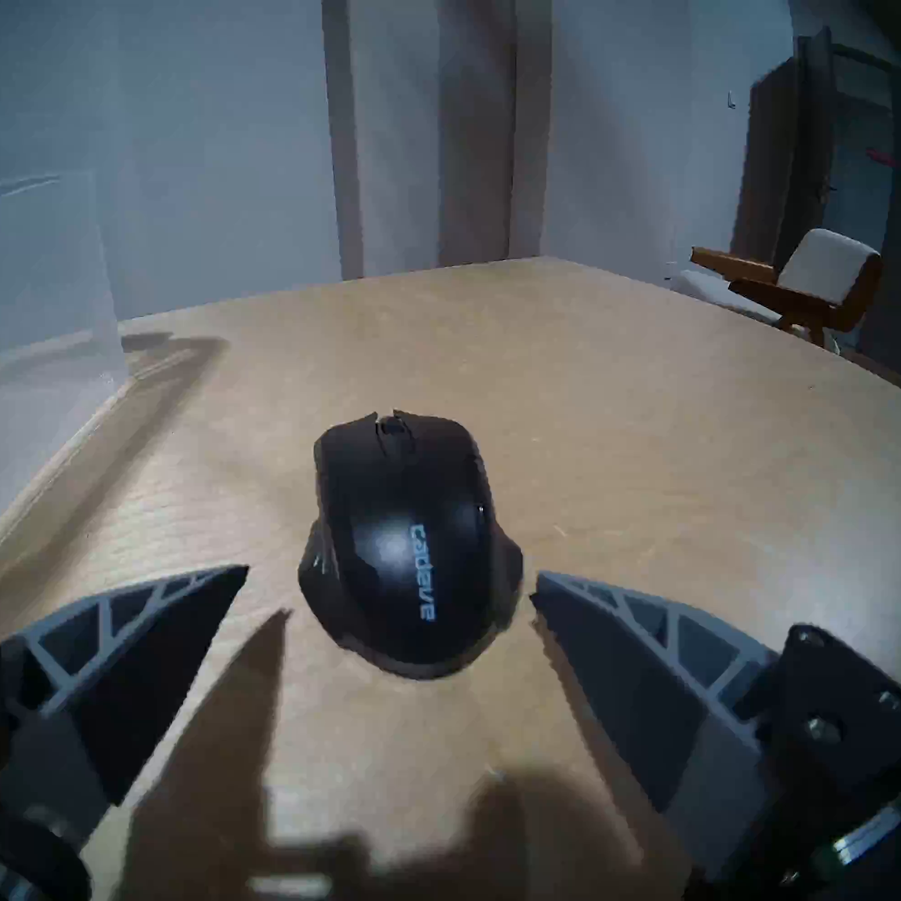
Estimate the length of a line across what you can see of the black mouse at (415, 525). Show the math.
Real size ~ 8.2 cm
Edge pixels: (397, 673), (430, 416)
Size in pixels = sqrt((430 - 397)**2 + (673 - 416)**2) = 259 px
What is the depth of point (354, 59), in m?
1.232
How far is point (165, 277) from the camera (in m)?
1.140
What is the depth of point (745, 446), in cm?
20.9
